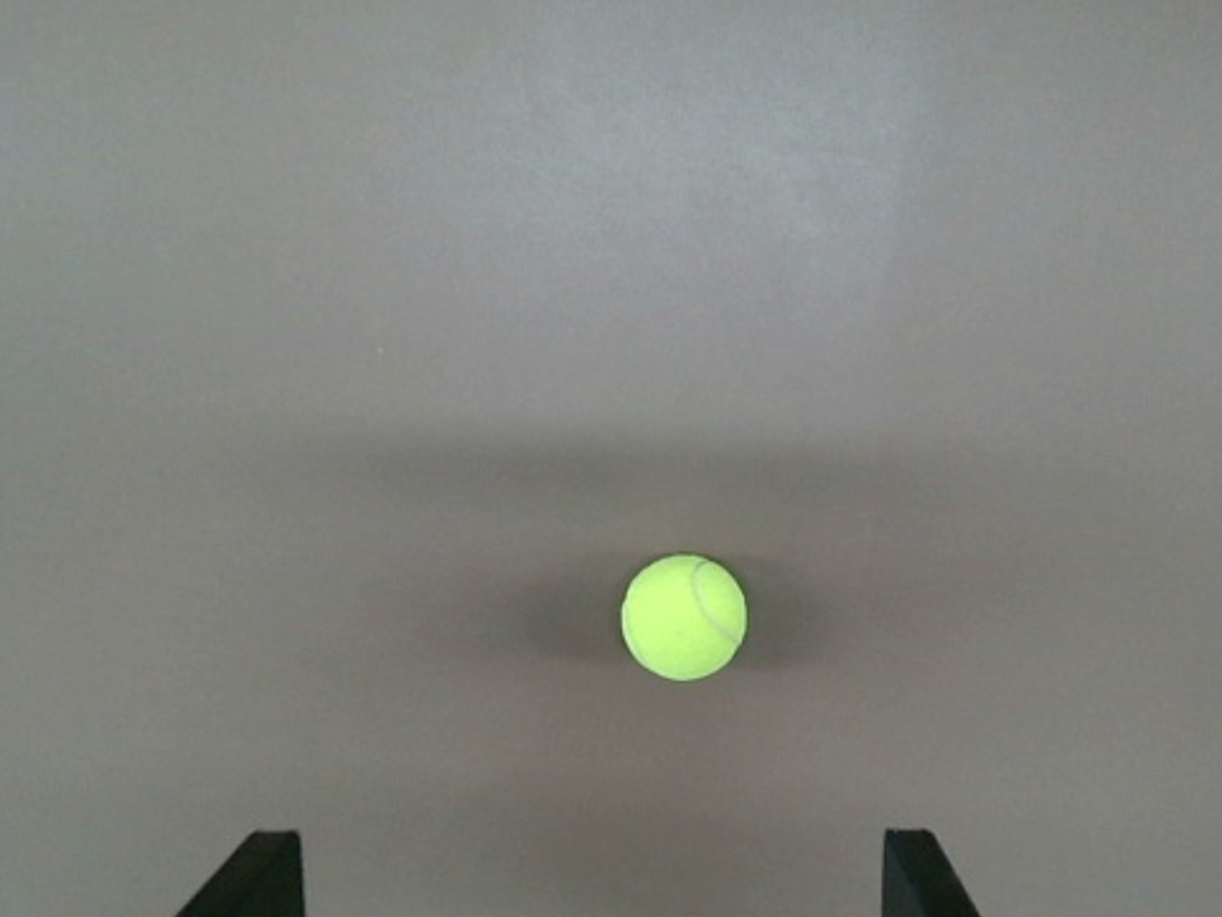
width of the ball ... 61 mm
depth at the ball ... 472 mm
